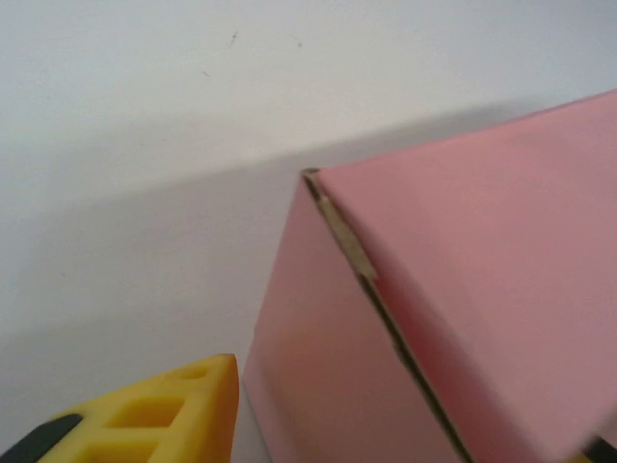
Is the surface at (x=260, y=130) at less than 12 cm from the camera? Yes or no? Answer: no
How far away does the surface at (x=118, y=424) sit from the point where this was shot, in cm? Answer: Maybe 6.4 cm.
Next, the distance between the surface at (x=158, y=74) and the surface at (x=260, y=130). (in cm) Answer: ~6.2 cm
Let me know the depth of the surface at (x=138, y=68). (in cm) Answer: Depth: 19.4 cm.
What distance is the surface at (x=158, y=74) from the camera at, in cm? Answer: It's 19.5 cm away.
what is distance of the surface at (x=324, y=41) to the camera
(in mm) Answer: Looks like 245 mm.
